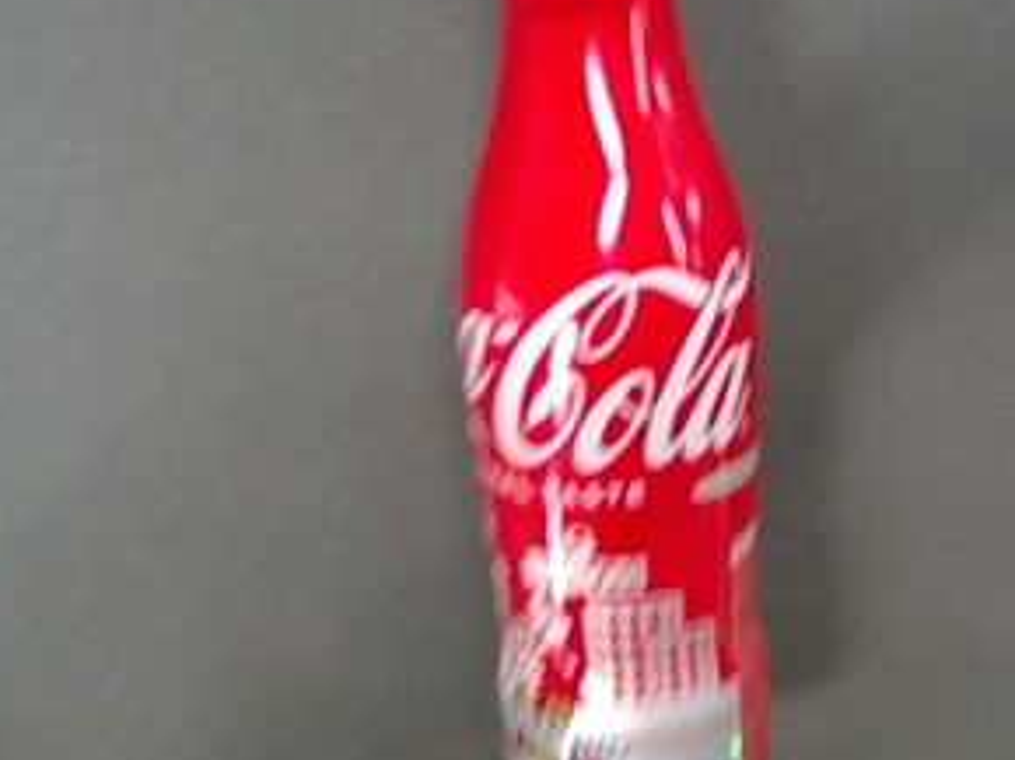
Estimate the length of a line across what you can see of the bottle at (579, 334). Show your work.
True size ≈ 4.4 cm
Edges: (459, 339), (753, 329)
Size in the image = √((753 − 459)² + (339 − 329)²) = 294 px
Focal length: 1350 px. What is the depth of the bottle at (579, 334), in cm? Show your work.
Depth = focal length × true size ÷ size in the image = 1350 × 4.4 ÷ 294 = 20.2 cm
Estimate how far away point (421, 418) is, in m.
0.26
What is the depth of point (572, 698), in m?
0.22
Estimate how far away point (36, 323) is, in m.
0.25
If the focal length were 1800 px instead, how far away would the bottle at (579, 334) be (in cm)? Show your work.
Depth = focal length × true size ÷ size in the image = 1800 × 4.4 ÷ 294 = 26.9 cm
